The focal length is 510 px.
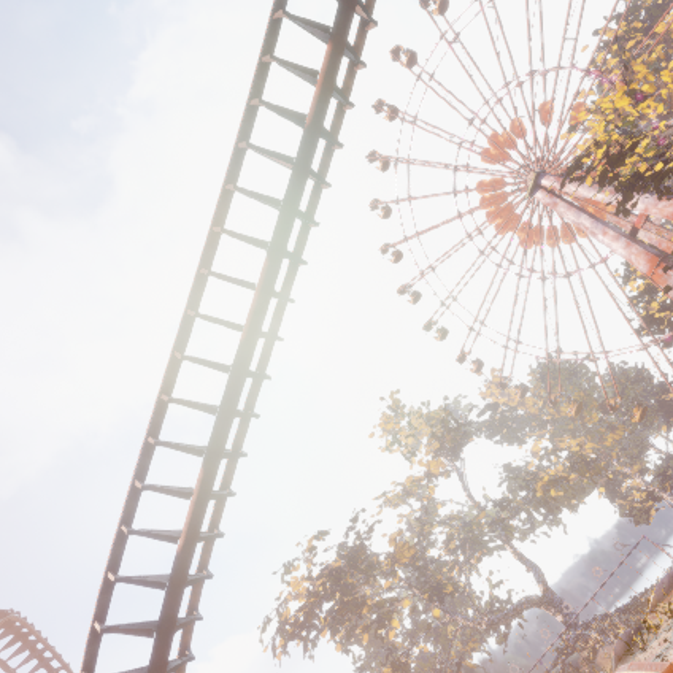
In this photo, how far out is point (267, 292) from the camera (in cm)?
1032

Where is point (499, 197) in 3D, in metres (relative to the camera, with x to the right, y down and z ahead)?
(15.00, -13.12, 48.91)

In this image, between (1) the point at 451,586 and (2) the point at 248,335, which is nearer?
(2) the point at 248,335

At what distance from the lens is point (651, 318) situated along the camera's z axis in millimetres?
51386

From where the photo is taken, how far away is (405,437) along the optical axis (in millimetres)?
72278

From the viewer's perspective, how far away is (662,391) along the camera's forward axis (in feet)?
231

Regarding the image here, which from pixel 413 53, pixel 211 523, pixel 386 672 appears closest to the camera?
pixel 211 523

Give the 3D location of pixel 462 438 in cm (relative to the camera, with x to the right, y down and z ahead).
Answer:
(1453, 1201, 6121)

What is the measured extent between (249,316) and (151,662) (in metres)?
7.05

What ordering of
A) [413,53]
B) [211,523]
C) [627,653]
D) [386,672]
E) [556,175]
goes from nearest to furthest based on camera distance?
[627,653]
[211,523]
[556,175]
[386,672]
[413,53]

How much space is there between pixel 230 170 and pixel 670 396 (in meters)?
76.2

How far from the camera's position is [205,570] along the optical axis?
37.2 feet

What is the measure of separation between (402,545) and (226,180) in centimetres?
4523

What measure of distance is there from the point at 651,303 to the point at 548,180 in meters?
17.3

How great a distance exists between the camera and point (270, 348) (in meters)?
11.8

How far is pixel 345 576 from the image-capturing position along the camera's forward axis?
43672mm

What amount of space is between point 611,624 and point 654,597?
4384cm

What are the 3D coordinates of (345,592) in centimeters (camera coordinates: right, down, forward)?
(54, 2343, 4679)

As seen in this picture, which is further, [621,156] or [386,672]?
[386,672]

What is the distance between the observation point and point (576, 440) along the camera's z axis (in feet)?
237

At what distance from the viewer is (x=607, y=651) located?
4425cm

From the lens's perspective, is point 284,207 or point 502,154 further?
point 502,154

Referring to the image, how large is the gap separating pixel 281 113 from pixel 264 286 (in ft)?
11.6
